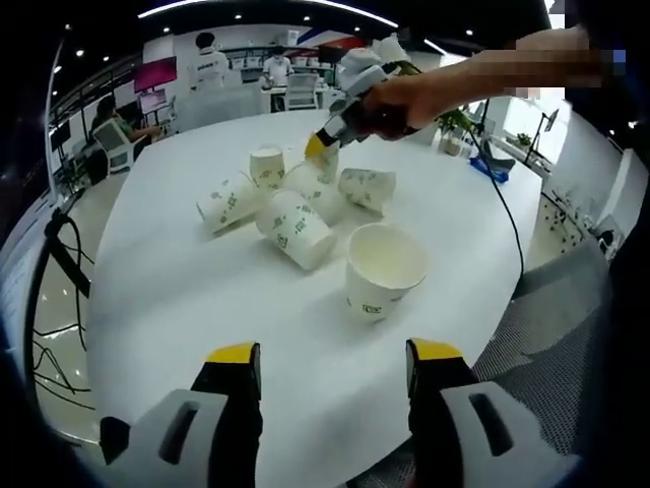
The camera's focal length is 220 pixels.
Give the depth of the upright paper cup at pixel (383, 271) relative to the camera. 21.2 cm
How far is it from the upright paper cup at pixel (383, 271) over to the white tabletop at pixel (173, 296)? 25.0 cm
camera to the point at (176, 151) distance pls 54.9 cm
